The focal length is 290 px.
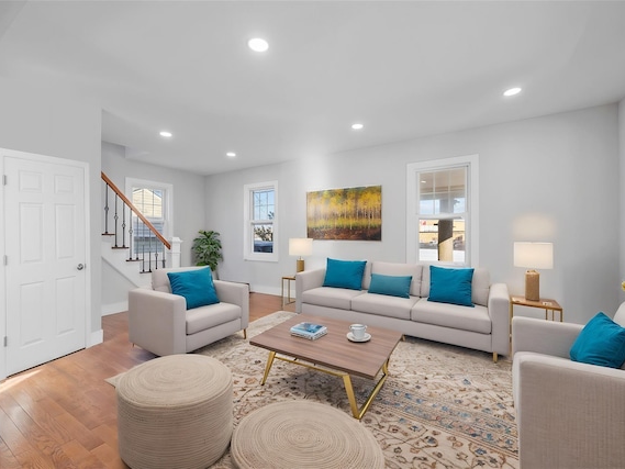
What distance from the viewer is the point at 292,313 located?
4.39 m

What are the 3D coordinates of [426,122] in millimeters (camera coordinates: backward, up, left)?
(-3637, 1423, -1449)

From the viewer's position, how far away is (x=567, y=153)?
334cm

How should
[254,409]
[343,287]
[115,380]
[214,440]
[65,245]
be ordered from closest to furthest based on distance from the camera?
[214,440] → [254,409] → [115,380] → [65,245] → [343,287]

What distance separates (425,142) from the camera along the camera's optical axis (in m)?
4.19

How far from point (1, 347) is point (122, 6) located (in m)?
2.95

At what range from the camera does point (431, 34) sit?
6.64 feet

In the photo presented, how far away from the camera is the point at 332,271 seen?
4.26 metres

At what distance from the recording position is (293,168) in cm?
547

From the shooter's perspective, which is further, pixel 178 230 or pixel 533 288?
pixel 178 230

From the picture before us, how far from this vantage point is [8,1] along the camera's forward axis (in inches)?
59.3

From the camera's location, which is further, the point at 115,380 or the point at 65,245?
the point at 65,245

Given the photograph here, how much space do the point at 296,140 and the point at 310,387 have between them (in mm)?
3327

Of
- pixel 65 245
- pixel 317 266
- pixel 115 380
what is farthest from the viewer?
pixel 317 266

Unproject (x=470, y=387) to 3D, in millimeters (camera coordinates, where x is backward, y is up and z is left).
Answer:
(-2340, -1248, -1292)

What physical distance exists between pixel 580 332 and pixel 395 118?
273cm

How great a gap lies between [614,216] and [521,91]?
1.78 meters

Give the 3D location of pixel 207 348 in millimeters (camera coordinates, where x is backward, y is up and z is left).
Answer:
(-3088, -1230, 1138)

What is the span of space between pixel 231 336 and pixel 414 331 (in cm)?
215

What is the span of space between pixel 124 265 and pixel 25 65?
2788mm

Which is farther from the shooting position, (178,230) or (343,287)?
(178,230)

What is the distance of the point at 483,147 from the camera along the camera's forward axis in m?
3.79

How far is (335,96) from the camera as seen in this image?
2.95m
